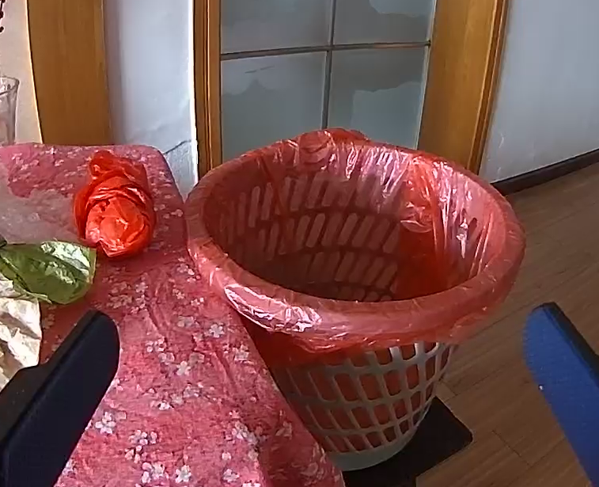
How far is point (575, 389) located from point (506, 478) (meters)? They're about 1.017m apart.
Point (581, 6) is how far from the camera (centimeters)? I'd say 155.2cm.
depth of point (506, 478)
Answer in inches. It's 35.2in away.
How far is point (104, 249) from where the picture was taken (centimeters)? About 32.1cm.
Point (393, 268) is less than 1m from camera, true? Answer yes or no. Yes
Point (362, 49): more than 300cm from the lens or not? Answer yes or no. No
